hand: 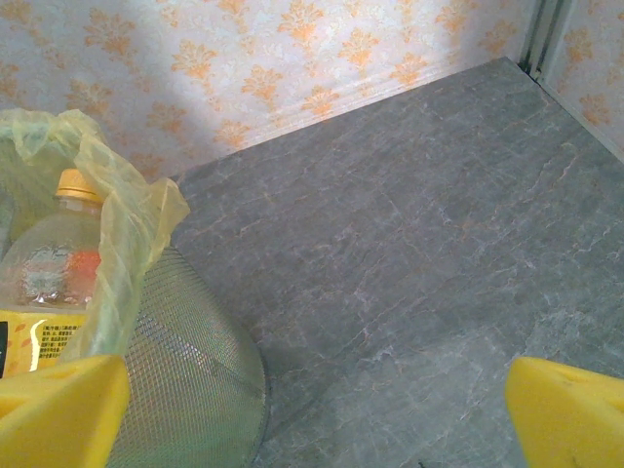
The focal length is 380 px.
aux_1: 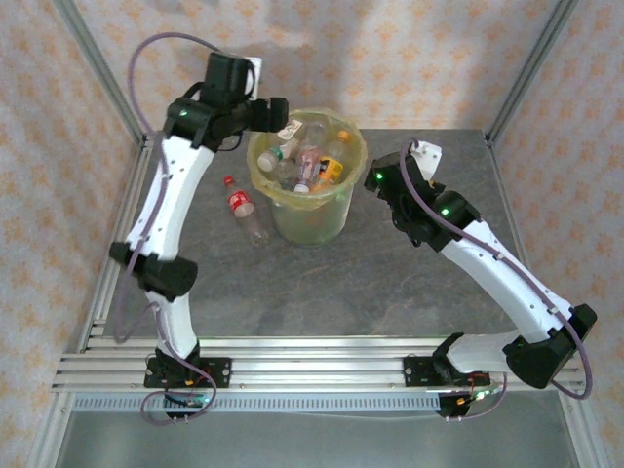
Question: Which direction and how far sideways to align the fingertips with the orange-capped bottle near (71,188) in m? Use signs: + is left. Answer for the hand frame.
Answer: 0.147

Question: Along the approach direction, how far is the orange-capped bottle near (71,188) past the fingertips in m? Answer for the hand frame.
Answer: 0.147

